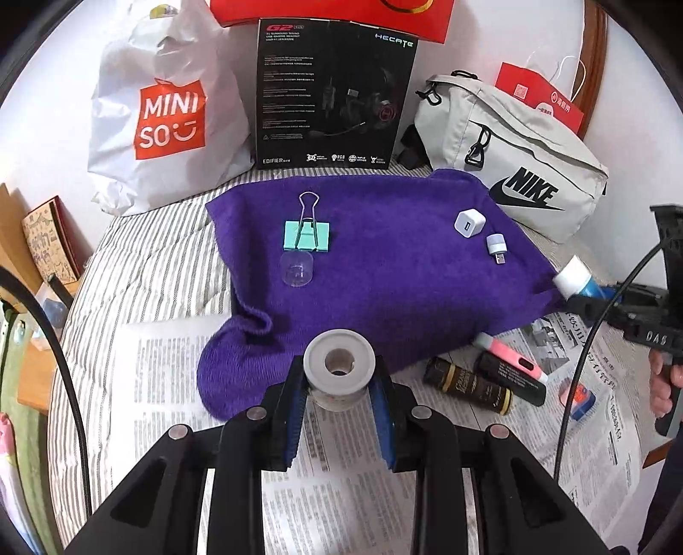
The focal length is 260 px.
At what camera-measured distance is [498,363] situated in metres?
0.18

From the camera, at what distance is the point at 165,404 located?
143mm

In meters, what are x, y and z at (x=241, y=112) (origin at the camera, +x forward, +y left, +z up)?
(0.258, 0.122, 0.234)

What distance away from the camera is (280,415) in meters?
0.08

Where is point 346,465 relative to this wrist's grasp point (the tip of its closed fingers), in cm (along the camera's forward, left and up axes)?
(0.8, -0.6, -7.0)

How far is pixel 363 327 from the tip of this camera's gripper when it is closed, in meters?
0.07

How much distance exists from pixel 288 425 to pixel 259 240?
197mm

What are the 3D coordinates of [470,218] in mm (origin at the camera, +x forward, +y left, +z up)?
(273, -157, 92)

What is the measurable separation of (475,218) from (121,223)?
46.1cm

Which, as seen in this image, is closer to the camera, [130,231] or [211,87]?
[211,87]

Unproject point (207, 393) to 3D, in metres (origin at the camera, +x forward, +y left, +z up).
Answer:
(0.137, 0.078, -0.059)

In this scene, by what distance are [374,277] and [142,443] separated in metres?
0.23

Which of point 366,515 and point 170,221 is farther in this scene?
point 170,221

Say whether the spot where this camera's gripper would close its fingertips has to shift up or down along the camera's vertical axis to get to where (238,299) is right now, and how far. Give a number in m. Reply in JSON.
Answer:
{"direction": "up", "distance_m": 0.033}

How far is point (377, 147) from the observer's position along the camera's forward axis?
1.162 feet

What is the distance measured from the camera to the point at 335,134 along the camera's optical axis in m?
0.33

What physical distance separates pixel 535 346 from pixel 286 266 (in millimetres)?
256

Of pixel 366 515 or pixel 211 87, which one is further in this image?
pixel 211 87

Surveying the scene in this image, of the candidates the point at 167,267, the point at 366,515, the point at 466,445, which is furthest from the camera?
the point at 167,267

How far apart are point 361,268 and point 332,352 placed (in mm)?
140

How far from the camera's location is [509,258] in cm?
27.8

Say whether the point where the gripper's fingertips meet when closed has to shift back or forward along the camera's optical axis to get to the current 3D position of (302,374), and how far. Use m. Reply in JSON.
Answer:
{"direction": "back", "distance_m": 0.028}

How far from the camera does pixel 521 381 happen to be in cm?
16.9

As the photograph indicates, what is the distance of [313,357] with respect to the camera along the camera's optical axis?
104mm

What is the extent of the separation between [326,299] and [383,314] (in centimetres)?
4.7

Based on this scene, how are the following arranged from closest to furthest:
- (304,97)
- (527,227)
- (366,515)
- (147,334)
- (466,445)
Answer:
(466,445) < (366,515) < (147,334) < (304,97) < (527,227)

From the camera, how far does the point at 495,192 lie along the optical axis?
325 mm
